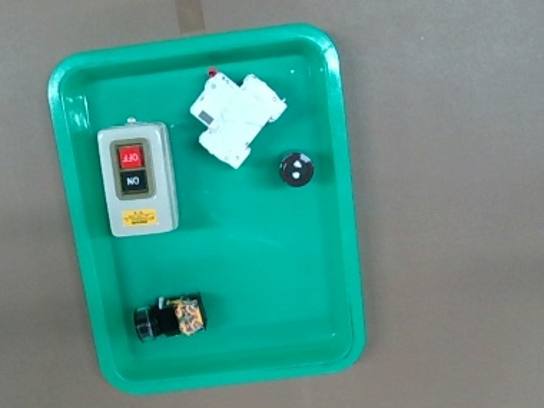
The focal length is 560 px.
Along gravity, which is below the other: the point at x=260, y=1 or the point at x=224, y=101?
The point at x=260, y=1.

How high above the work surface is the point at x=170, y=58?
0.021 metres.

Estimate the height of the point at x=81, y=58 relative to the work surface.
0.024 metres.

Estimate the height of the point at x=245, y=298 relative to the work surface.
0.000 metres.

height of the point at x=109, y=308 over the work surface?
0.022 metres.

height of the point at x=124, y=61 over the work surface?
0.023 metres.

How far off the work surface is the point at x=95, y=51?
0.022 metres.

